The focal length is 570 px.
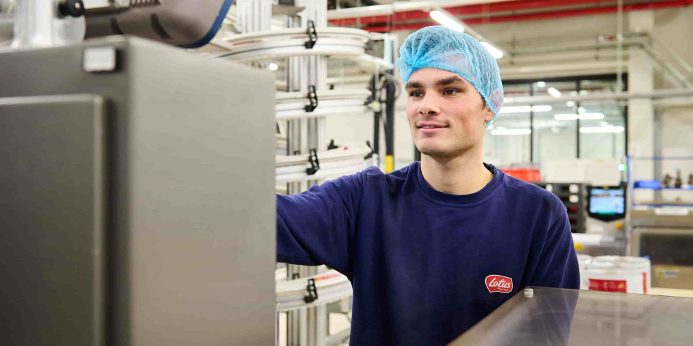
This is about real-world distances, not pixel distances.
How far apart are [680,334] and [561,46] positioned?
9.84 m

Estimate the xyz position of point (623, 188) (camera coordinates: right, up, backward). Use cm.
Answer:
(276, -16, -572)

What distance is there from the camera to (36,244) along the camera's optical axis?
1.20ft

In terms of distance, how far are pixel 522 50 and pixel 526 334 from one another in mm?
10188

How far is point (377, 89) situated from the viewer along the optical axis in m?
3.51

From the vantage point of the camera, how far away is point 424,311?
49.3 inches

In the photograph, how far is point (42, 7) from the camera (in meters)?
0.47

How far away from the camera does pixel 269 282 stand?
1.58 ft

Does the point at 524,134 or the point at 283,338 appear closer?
the point at 283,338

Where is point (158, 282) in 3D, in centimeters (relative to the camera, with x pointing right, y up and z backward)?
(-12, -7, -37)

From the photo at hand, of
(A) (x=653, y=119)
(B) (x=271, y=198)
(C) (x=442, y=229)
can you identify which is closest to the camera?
(B) (x=271, y=198)

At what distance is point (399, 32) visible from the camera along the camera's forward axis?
34.2 ft

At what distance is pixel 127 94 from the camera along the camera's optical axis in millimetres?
350

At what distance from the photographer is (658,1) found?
882 centimetres

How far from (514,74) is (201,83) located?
427 inches

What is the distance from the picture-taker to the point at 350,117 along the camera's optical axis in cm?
1244

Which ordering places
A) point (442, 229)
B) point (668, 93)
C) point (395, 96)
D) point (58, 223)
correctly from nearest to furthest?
point (58, 223)
point (442, 229)
point (395, 96)
point (668, 93)

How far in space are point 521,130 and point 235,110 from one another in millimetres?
12361

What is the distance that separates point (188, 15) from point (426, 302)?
85cm

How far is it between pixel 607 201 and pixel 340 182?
5112 mm

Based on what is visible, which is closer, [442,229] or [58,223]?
[58,223]

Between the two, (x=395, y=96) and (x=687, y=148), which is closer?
(x=395, y=96)

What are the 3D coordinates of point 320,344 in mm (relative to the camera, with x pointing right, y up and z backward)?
(-100, -660, -2209)
